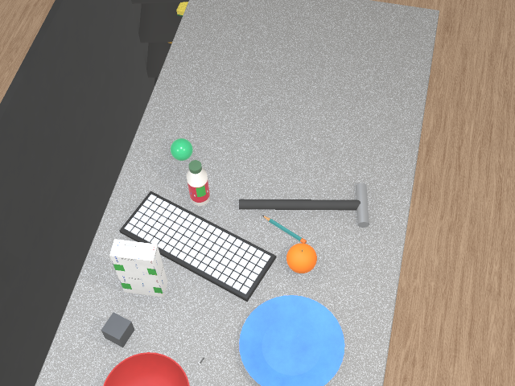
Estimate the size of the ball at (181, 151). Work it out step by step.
Physical size ≈ 5.4 cm
Edge pixels: (181, 138), (181, 160)
Size in the image = 160 − 138 = 22 px
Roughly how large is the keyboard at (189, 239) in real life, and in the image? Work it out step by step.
Physical size ≈ 35.6 cm
Edge pixels: (135, 210), (261, 278)
Size in the image = √((261 − 135)² + (278 − 210)²) = 143 px
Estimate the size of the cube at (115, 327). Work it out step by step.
Physical size ≈ 6.1 cm
Edge pixels: (106, 322), (130, 337)
Size in the image = √((130 − 106)² + (337 − 322)²) = 28 px
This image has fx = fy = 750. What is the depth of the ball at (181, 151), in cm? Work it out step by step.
Depth = focal length × physical size ÷ size in the image = 750 × 5.4 ÷ 22 = 184.1 cm
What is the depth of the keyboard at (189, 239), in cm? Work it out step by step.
Depth = focal length × physical size ÷ size in the image = 750 × 35.6 ÷ 143 = 186.7 cm
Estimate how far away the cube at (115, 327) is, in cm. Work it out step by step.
Depth = focal length × physical size ÷ size in the image = 750 × 6.1 ÷ 28 = 163.4 cm
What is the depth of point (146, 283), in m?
1.66
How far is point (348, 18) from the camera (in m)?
2.17
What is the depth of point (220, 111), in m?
2.00
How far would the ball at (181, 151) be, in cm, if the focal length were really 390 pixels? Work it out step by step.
Depth = focal length × physical size ÷ size in the image = 390 × 5.4 ÷ 22 = 95.7 cm
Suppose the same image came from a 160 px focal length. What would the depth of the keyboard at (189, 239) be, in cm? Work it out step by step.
Depth = focal length × physical size ÷ size in the image = 160 × 35.6 ÷ 143 = 39.8 cm
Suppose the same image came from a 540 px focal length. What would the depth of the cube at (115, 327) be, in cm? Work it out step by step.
Depth = focal length × physical size ÷ size in the image = 540 × 6.1 ÷ 28 = 117.6 cm
